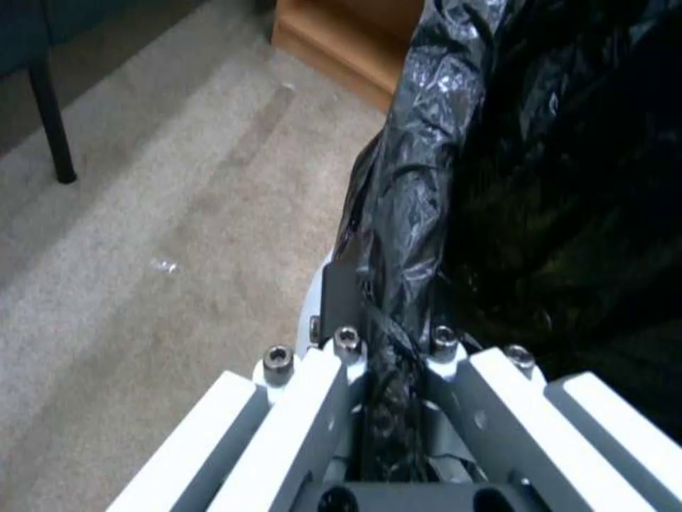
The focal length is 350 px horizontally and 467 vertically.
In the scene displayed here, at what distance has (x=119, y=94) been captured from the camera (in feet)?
2.40

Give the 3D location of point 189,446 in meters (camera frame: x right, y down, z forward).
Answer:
(-0.029, 0.028, 0.067)

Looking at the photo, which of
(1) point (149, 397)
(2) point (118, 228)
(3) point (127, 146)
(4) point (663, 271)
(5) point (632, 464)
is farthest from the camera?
(3) point (127, 146)

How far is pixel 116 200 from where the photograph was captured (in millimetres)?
606

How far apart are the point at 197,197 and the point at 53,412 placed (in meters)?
0.34

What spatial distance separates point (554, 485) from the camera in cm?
6.0

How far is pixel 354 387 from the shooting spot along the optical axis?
0.302 ft

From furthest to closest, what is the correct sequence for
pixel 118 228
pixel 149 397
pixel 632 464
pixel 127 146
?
pixel 127 146 → pixel 118 228 → pixel 149 397 → pixel 632 464

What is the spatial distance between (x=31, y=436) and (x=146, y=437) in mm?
122

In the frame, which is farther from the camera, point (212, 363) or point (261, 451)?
point (212, 363)

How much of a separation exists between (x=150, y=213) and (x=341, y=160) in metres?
0.43

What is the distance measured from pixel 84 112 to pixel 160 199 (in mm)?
220

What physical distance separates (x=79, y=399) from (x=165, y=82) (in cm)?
56.4

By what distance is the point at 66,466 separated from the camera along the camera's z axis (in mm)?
410

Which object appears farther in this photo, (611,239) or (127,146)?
(127,146)

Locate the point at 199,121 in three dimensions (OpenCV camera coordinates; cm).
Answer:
(-30.8, -21.9, 76.8)

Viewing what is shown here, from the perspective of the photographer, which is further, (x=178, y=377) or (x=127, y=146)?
(x=127, y=146)

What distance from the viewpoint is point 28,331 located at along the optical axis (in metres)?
0.46

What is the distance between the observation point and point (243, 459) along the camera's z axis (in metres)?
0.06

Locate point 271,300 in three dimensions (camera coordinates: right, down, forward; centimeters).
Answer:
(-11.7, 6.0, 60.6)

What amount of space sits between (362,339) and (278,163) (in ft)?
2.35

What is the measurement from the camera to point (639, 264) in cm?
19.0

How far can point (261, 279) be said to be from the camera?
0.62 meters
